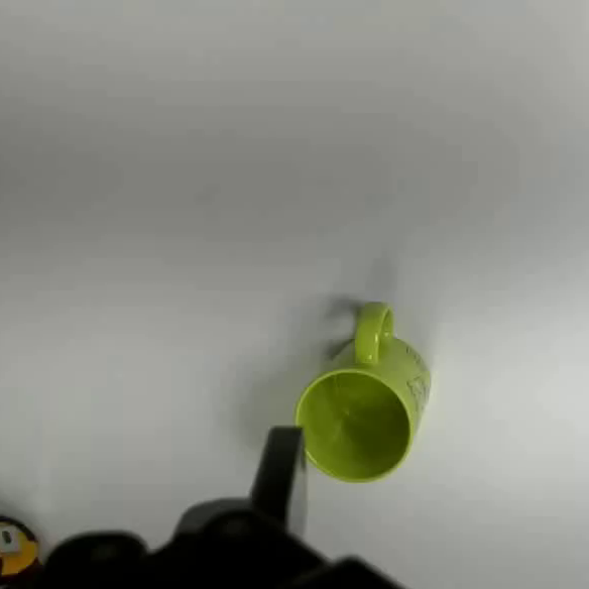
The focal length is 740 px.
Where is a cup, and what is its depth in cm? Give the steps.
Position in the image: (355, 424)
Endpoints: (333, 477), (394, 325)
Size in the image = √((394 - 333)² + (477 - 325)²) = 164 px
Actual size ≈ 12.7 cm
Depth = focal length × actual size / size in the image = 740 × 12.7 / 164 = 57.3 cm
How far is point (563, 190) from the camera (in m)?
0.53
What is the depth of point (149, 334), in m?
0.64
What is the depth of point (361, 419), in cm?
61.1
